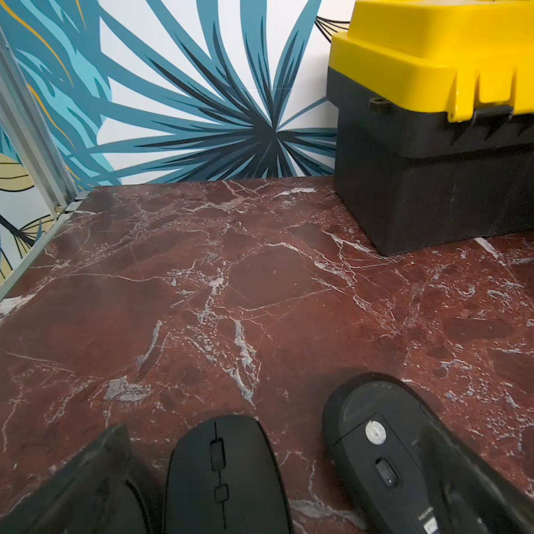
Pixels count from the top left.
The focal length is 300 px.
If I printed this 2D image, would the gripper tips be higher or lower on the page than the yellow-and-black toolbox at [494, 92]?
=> Lower
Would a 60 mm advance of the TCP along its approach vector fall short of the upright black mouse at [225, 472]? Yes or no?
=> No
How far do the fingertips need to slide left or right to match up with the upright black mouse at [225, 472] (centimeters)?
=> 2.4 cm to the left
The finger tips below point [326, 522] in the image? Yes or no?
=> No
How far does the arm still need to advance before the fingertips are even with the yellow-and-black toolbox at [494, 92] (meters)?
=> 0.148 m
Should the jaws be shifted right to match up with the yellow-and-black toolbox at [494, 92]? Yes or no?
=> Yes
